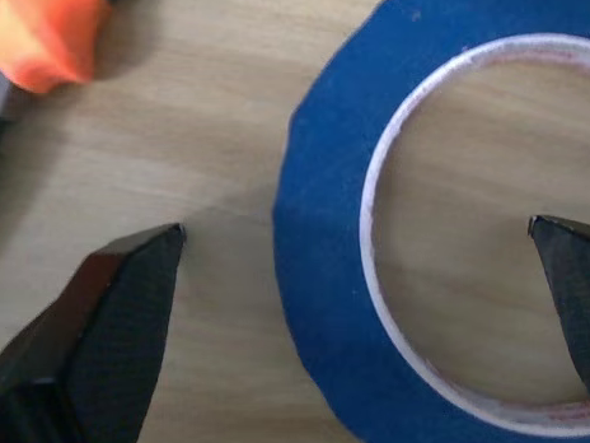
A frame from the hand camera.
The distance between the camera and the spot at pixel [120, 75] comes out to one hundred seven millimetres.
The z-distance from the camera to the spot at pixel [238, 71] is one hundred eight millimetres.
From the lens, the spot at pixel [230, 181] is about one hundred eight millimetres away.
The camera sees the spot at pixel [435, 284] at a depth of one hundred nine millimetres.
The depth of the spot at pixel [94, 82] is one hundred seven millimetres.
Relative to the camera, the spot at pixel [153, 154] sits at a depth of one hundred nine millimetres.
